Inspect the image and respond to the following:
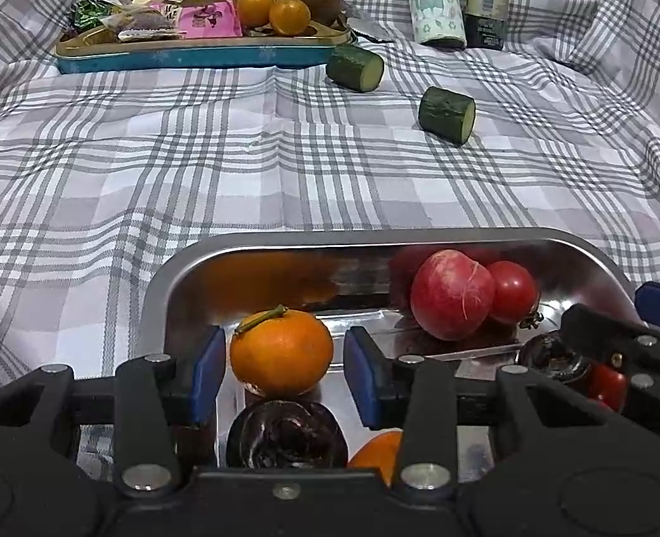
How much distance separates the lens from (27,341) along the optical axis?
174 mm

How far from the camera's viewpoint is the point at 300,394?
186mm

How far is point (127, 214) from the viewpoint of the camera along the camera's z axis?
0.231m

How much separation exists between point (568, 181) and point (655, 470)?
1.022 feet

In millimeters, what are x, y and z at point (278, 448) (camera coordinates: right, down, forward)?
(-17, 63, 158)

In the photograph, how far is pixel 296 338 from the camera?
0.182 m

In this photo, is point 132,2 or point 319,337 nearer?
point 319,337

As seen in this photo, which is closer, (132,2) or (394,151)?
(394,151)

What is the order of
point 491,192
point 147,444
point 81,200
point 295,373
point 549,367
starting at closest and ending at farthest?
point 147,444, point 295,373, point 549,367, point 81,200, point 491,192

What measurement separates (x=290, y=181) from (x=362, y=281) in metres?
0.083

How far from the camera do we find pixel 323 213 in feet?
0.865

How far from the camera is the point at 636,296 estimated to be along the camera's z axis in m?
0.187

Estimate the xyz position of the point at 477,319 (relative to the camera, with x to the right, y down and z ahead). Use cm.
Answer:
(6.8, 2.4, 21.2)

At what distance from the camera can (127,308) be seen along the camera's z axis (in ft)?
0.639

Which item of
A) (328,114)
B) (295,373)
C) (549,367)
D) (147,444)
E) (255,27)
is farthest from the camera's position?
(255,27)

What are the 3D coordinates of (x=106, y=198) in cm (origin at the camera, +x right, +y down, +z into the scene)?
(-12.8, -3.8, 24.8)

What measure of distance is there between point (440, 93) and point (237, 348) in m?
0.250

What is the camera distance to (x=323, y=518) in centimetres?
5.6

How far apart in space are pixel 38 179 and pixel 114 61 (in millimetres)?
178

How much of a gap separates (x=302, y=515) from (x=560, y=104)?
1.614 feet

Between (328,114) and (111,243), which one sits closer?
(111,243)

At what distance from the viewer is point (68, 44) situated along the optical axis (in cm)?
36.5

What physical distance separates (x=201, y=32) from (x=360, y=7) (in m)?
0.268
